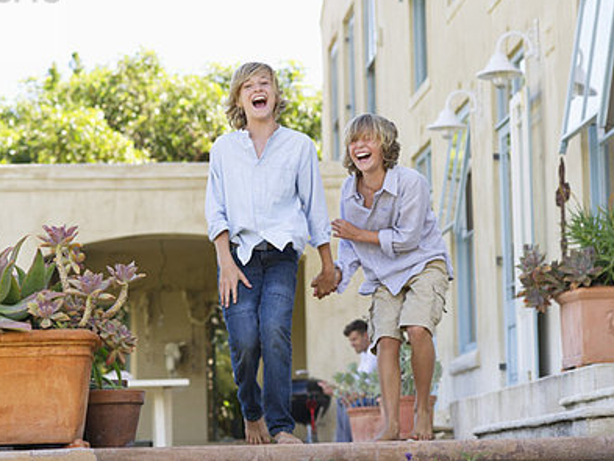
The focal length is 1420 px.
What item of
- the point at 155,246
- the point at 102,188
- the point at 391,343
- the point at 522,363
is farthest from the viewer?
the point at 155,246

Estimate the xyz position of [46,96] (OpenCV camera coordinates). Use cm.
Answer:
(-614, -316, 3343)

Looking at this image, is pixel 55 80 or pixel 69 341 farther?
pixel 55 80

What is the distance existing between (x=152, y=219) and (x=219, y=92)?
1746 centimetres

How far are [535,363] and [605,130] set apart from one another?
196cm

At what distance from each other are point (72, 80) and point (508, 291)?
2362 cm

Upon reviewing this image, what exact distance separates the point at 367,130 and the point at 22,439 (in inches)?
77.3

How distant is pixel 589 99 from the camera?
29.9ft

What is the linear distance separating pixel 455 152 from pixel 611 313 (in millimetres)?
6138

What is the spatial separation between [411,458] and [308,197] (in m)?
1.42

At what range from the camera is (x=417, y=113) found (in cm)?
1543

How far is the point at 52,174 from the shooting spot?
52.4ft

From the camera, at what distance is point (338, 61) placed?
21926 mm

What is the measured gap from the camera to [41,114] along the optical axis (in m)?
31.7

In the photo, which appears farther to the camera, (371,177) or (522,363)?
(522,363)

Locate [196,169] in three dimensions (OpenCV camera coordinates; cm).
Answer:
(-126, -69, 1619)

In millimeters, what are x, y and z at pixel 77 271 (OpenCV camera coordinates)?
(-904, 160, 5583)

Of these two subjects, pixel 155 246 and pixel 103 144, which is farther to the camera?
pixel 103 144

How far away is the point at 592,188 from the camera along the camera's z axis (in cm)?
943

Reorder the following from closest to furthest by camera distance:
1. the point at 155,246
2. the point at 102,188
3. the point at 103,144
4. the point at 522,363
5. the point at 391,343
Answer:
the point at 391,343
the point at 522,363
the point at 102,188
the point at 155,246
the point at 103,144

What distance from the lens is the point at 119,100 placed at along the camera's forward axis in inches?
1300

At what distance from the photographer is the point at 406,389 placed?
37.1ft

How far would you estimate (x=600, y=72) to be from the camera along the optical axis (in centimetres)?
899
